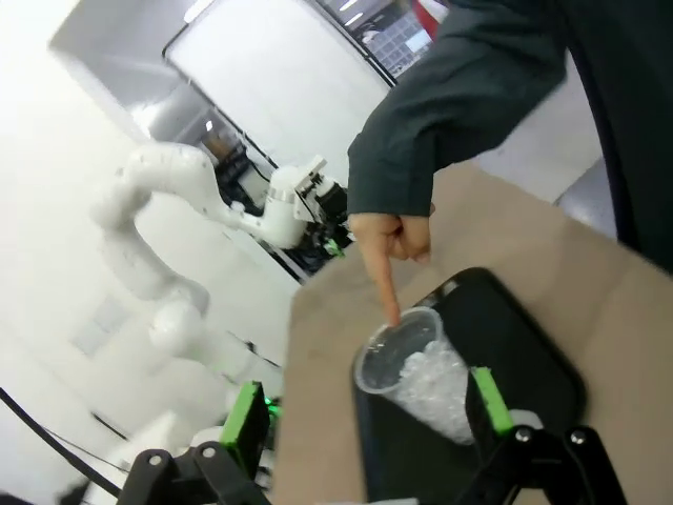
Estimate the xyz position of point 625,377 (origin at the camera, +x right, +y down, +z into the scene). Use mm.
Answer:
(275, 107, 270)

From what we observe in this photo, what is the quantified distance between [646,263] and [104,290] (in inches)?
93.68

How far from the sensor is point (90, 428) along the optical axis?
2268 millimetres

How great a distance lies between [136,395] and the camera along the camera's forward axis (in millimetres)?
2239

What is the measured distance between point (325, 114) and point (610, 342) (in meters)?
2.19

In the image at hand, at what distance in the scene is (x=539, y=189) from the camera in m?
2.08

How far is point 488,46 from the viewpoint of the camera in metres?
0.29

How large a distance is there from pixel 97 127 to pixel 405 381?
78.87 inches

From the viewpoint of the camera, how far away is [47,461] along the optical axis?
1684mm

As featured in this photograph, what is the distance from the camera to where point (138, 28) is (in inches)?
81.07

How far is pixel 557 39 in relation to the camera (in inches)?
11.00

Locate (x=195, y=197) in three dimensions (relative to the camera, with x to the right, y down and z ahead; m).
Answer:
(-0.298, -0.141, 0.740)

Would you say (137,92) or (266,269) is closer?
(266,269)

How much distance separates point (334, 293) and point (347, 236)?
10.18 inches

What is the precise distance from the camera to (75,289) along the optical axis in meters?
1.91

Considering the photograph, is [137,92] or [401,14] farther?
[401,14]

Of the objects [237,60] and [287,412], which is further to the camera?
[237,60]
